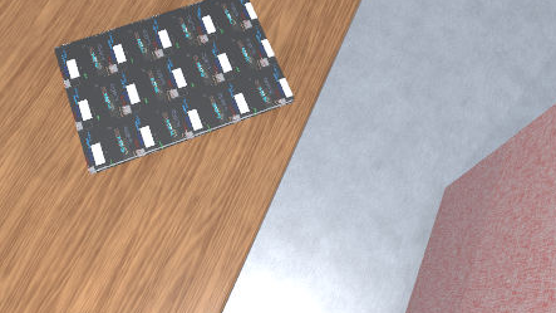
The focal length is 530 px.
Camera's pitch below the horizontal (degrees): 72
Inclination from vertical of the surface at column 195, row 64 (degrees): 90
